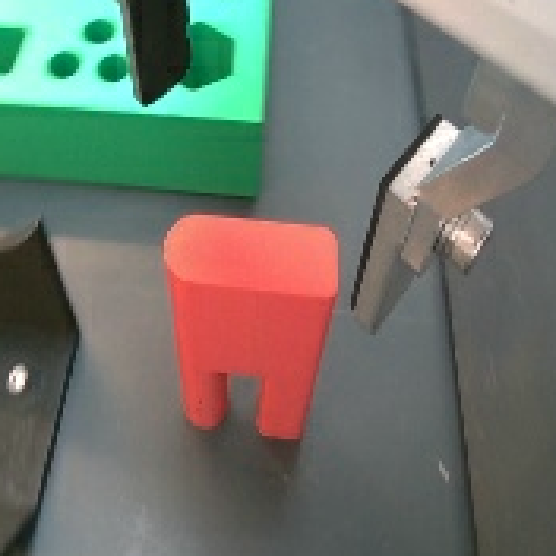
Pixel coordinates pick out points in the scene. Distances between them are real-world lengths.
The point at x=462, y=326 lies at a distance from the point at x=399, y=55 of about 0.198 m.
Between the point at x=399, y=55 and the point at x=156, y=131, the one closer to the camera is the point at x=156, y=131.
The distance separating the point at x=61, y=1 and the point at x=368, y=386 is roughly 0.275 m.
